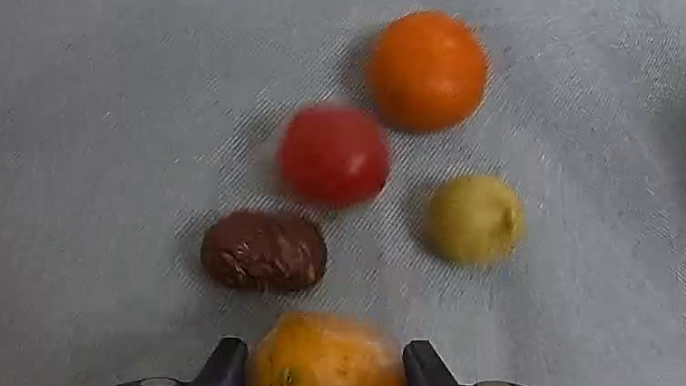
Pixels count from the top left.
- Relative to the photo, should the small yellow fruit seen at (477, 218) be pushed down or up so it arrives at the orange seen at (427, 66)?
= up
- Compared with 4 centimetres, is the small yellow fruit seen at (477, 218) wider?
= no
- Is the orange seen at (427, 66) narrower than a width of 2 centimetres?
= no
